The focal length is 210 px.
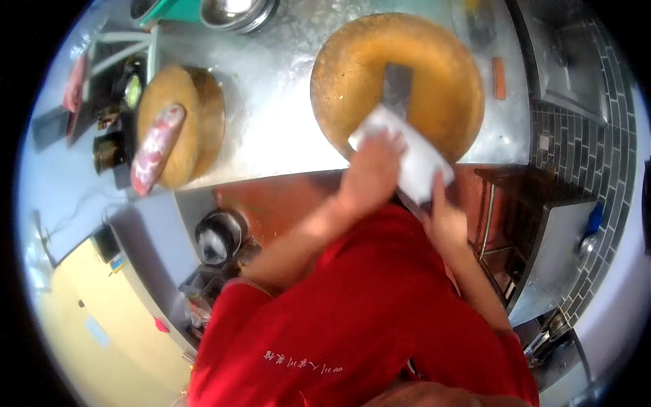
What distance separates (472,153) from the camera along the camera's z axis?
43.8 cm

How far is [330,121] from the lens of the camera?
39.6 cm

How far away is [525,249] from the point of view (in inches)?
43.81

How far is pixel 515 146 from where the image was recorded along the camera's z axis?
1.311 ft

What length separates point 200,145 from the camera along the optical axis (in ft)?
1.454

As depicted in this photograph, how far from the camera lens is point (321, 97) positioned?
0.378 meters

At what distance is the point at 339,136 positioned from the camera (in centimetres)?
40.4

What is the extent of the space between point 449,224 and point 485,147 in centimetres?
25.3

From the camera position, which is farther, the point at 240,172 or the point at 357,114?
the point at 240,172

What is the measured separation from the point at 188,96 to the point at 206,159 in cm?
19.5

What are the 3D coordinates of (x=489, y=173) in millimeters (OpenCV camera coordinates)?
(1023, -241, 1157)

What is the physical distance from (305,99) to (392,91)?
228 millimetres

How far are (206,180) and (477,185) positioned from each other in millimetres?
1610

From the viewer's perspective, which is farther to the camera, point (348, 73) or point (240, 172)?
point (240, 172)

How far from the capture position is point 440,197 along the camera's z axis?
0.371 metres

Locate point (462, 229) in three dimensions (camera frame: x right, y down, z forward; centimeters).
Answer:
(24.2, 4.3, 36.3)

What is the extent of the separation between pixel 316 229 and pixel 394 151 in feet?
0.650

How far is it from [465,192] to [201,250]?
6.807ft

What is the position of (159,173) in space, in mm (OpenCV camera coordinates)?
(-577, -111, 475)

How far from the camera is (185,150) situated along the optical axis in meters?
0.444
